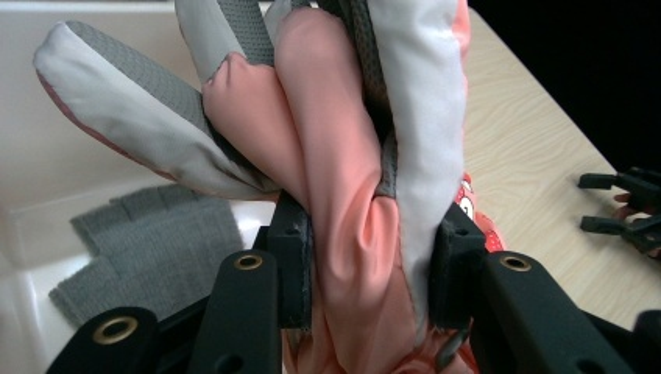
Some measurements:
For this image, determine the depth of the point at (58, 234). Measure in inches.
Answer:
8.8 inches
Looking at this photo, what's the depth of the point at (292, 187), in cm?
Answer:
8.4 centimetres
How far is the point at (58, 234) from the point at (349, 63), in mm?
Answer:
244 millimetres
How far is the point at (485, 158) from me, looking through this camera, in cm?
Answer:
45.5 centimetres
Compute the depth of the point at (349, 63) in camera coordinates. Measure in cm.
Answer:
7.8 centimetres
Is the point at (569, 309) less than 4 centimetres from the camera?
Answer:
no
